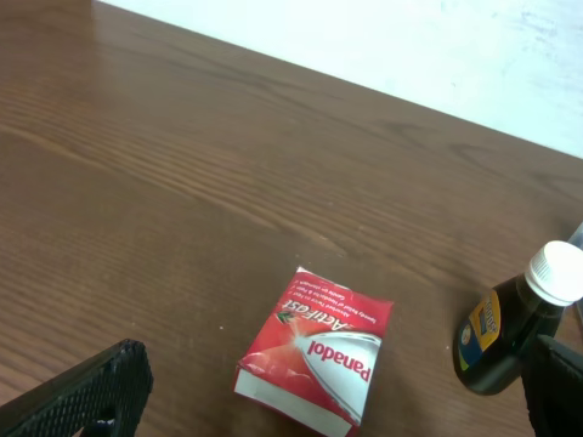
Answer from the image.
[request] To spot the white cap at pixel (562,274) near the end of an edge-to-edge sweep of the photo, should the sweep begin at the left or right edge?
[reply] left
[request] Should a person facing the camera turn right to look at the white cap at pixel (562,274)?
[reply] no
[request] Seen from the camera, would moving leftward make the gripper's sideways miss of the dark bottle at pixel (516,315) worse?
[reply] yes
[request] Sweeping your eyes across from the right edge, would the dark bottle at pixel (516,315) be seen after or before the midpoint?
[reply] before
